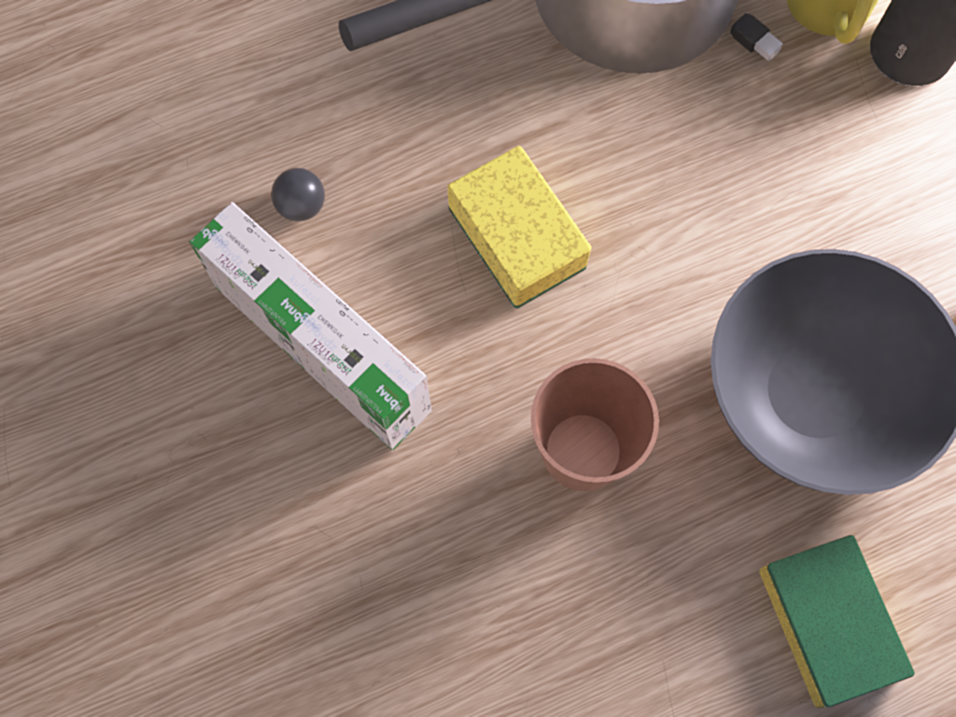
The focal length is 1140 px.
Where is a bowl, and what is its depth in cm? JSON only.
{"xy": [837, 372], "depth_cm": 81.8}
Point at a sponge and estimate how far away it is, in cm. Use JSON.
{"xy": [518, 227], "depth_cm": 81.6}
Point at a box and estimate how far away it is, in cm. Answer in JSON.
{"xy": [314, 326], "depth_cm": 74.2}
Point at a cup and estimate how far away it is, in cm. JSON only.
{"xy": [593, 423], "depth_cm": 80.7}
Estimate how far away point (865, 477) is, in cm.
76.8
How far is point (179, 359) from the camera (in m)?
0.83
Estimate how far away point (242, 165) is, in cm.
87.5
